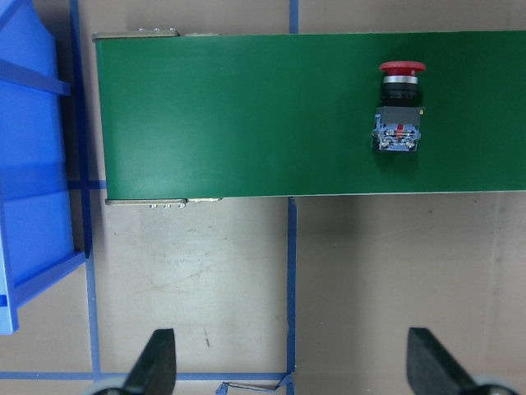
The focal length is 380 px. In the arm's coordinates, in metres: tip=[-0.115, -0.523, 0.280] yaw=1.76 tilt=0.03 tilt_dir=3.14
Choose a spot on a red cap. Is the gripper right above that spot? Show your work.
Red cap: at (399, 67)
Where the gripper would land: (276, 227)
Error right in the image ~ 0.111 m
Error up in the image ~ 0.157 m
Image right, in the arm's axes = (cos(yaw), sin(yaw)) = (cos(1.76), sin(1.76)) = (-0.188, 0.982)
Image up, in the arm's axes = (-sin(yaw), cos(yaw)) = (-0.982, -0.188)
Move = error right * image right + error up * image up = 0.111 * (-0.188, 0.982) + 0.157 * (-0.982, -0.188) = (-0.175, 0.079) m
Target = tip + move = (-0.115, -0.523) + (-0.175, 0.079) = (-0.290, -0.444) m
Distance to move = sqrt((-0.175)**2 + 0.079**2) = 0.192 m
Lined up (within 0.02 m)? 0.192 >= 0.02, so no
